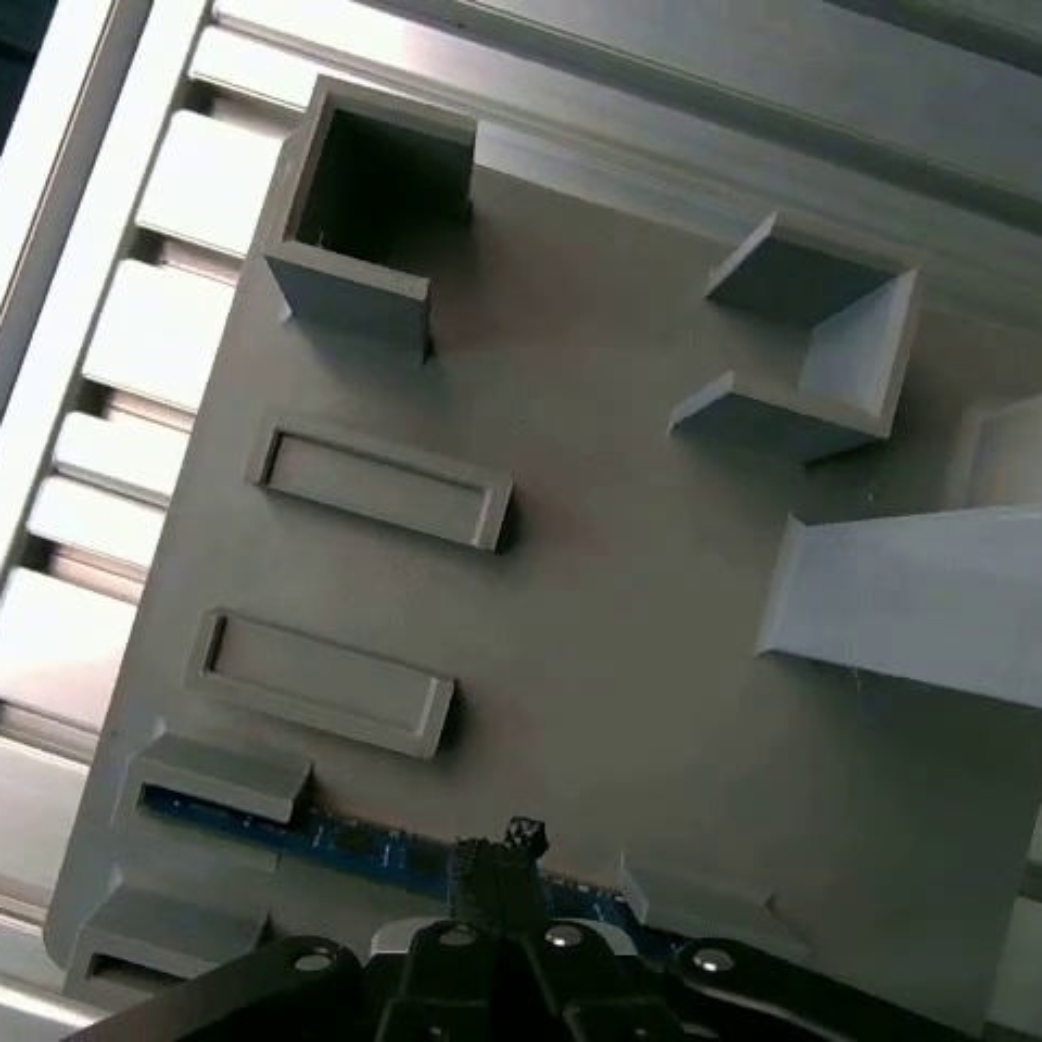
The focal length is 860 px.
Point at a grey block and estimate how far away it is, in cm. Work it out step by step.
Position in the image: (380, 478)
Opposite edges: (256, 444), (504, 515)
Size in pixels = √((504 - 256)² + (515 - 444)²) = 258 px
True size ≈ 5.7 cm
Distance = focal length × true size / size in pixels = 860 × 5.7 / 258 = 19.0 cm
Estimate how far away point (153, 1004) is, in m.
0.095
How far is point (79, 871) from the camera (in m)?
0.198
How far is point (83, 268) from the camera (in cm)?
21.0
